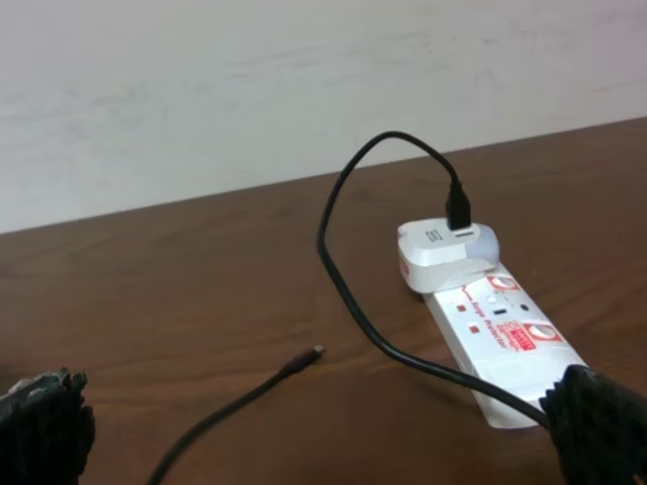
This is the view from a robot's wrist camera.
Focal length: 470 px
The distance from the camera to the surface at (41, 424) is 7.9 centimetres.
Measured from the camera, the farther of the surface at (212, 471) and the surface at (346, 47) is the surface at (346, 47).
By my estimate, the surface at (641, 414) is 7.5 centimetres from the camera.
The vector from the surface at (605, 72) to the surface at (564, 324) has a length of 42.2 centimetres.
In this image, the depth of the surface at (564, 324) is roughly 33.6 centimetres.
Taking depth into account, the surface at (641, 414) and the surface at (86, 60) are 58.5 centimetres apart.
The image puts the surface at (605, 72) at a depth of 60.1 centimetres.
